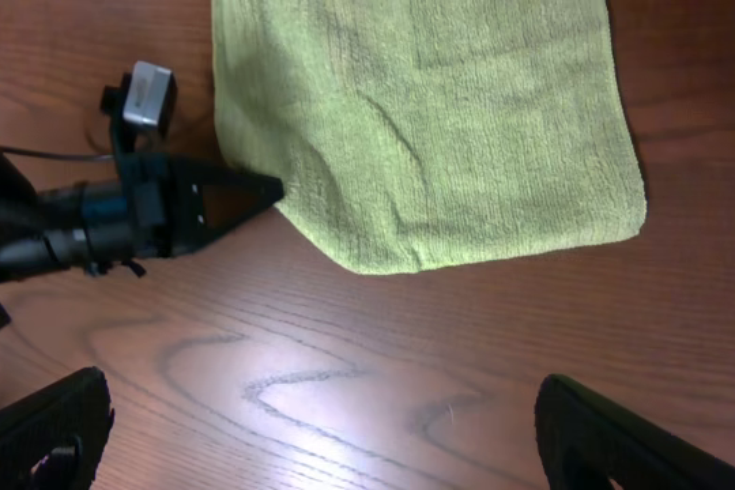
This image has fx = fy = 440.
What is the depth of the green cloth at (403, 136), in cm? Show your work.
Physical span ≈ 31.0 cm
Edges: (218, 136), (629, 136)
Apparent span = 629 - 218 = 411 px
Depth = focal length * physical span / apparent span = 440 * 31.0 / 411 = 33.2 cm
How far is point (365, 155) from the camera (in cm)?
34.6
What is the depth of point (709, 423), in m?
0.273
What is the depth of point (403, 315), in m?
0.336
